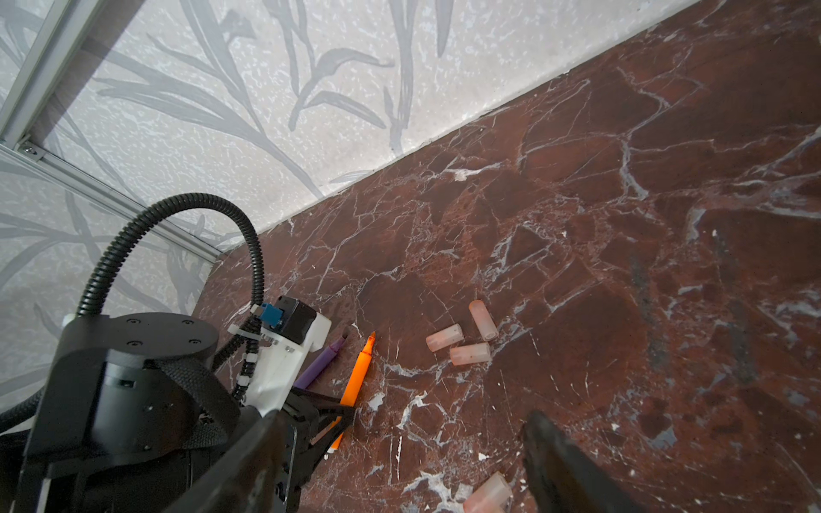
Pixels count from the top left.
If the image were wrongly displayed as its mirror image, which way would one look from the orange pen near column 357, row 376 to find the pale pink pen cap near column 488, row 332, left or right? left
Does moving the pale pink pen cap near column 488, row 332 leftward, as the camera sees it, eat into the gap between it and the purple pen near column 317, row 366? yes
